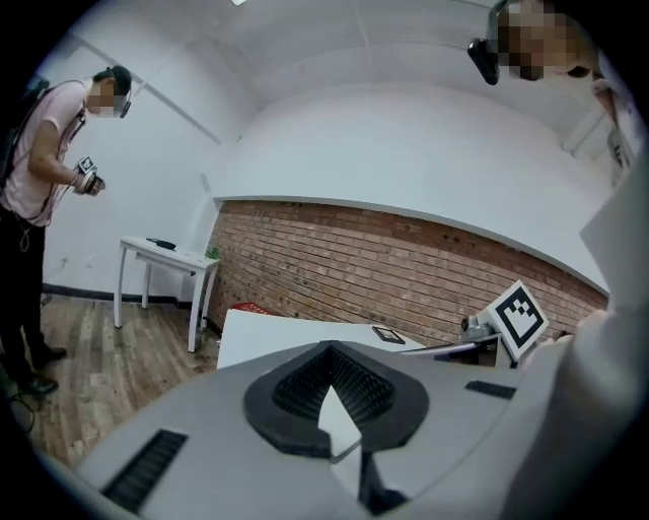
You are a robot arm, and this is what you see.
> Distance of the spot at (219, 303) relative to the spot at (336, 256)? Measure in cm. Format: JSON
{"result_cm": 131.0}
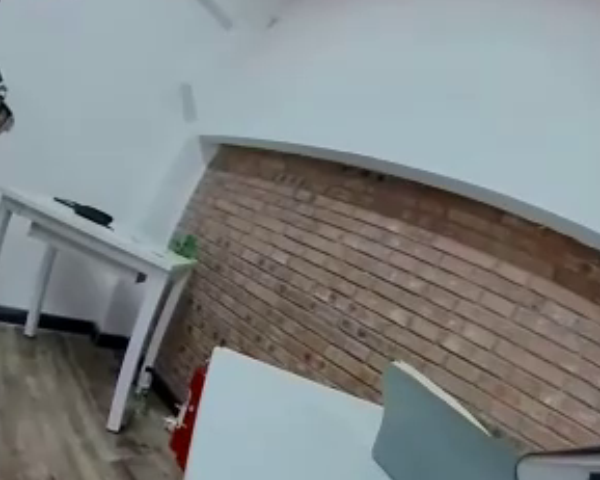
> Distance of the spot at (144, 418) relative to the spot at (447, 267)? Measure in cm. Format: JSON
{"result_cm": 155.7}
